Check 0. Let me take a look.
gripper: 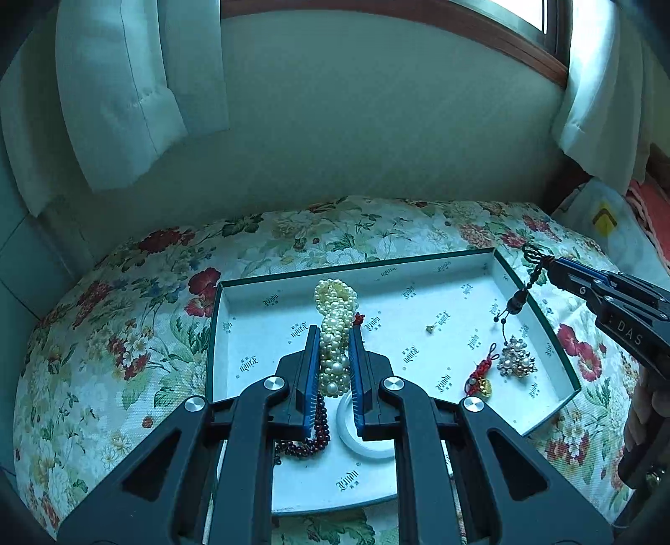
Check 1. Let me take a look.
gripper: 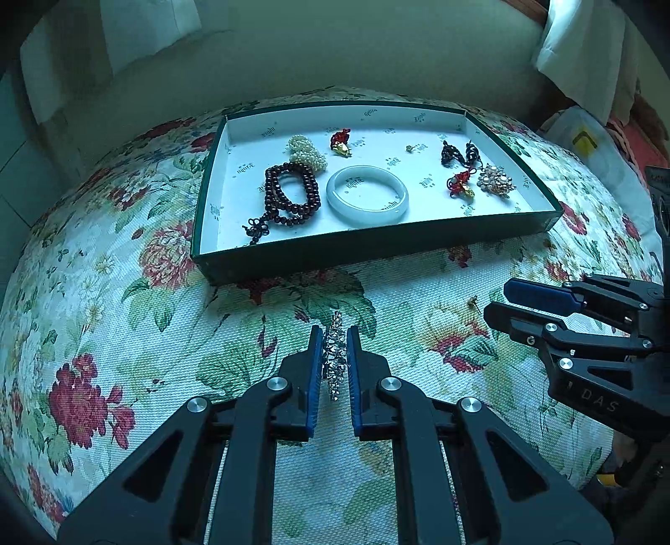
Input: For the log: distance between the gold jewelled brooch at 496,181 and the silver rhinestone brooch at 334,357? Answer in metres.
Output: 0.244 metres
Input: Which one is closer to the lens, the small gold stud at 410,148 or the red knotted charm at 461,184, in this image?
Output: The red knotted charm
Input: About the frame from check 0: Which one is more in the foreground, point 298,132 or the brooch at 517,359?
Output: The brooch at 517,359
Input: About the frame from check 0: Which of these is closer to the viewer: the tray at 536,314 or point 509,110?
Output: The tray at 536,314
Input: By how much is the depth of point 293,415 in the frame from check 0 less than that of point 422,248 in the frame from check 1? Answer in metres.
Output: 0.112 metres
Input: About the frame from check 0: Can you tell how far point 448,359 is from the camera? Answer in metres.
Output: 0.222 metres
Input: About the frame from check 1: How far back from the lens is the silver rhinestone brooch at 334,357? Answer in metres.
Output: 0.124 metres
